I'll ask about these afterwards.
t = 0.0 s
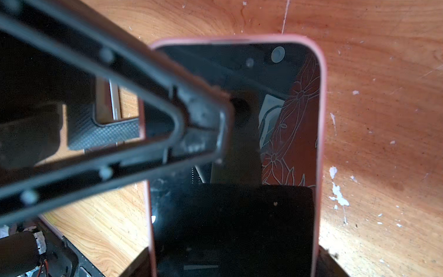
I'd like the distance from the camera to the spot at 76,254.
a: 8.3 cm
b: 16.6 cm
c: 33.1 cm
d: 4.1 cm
c
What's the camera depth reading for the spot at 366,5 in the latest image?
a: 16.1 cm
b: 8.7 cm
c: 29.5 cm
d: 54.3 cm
a
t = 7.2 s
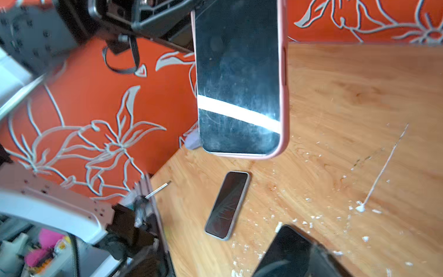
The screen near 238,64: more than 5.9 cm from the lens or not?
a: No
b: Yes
b
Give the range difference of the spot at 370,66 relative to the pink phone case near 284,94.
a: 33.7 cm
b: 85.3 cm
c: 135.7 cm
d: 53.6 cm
a
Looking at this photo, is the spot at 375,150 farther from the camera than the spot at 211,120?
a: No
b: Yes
b
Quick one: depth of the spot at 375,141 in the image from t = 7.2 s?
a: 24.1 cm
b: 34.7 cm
b
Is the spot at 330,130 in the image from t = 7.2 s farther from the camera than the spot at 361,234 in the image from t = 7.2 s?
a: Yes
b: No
a
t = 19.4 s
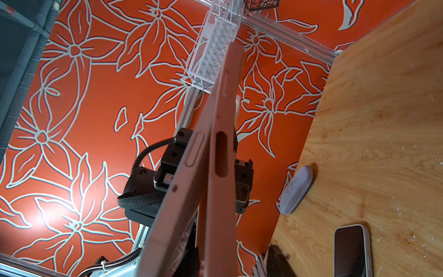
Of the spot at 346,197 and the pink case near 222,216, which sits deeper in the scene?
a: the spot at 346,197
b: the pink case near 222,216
a
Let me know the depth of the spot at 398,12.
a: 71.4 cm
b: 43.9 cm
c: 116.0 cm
b
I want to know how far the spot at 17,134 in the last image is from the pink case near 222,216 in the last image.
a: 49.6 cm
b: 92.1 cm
b
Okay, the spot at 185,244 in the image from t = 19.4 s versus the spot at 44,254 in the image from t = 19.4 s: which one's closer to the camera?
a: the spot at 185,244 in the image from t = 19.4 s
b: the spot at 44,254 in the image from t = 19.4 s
a
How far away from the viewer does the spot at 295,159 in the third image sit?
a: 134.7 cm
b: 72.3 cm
b
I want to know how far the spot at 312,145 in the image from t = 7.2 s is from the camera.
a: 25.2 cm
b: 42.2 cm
b
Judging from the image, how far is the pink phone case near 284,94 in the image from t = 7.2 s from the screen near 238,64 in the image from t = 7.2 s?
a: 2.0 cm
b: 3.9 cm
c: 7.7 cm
b
